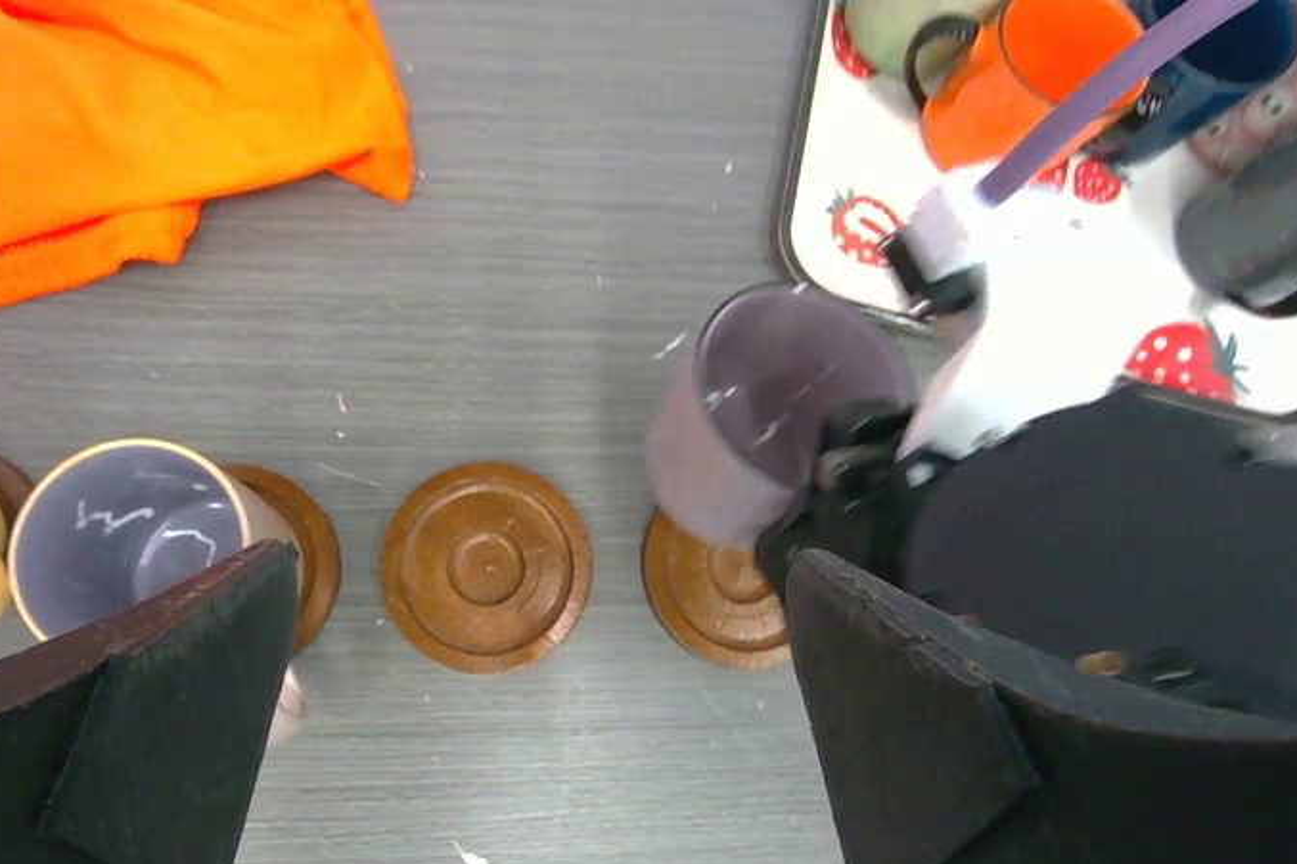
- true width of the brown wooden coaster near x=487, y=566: 0.107 m
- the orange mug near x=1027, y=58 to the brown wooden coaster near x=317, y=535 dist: 0.470 m
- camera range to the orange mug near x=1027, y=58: 0.459 m
